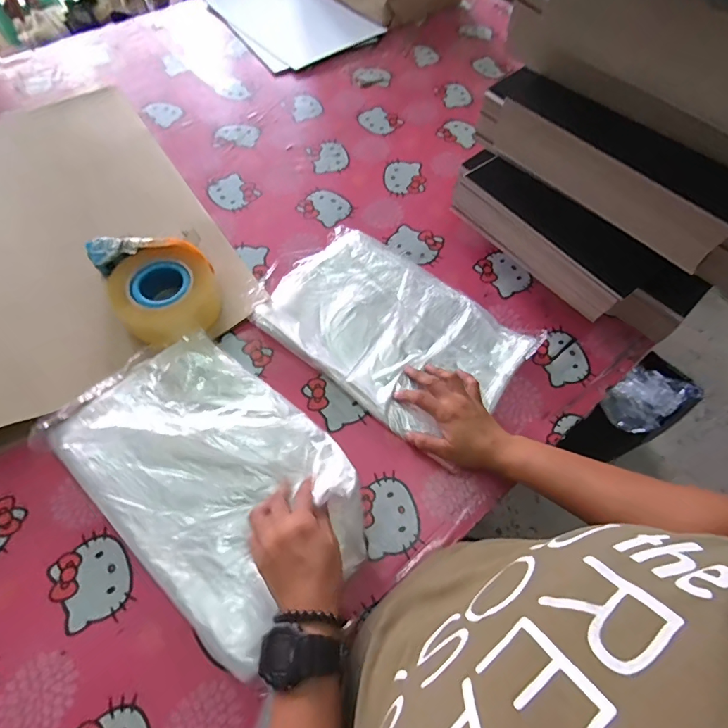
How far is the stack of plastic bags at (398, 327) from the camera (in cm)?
56.6
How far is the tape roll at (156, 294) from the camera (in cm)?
54.9
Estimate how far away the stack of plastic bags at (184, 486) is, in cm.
45.9
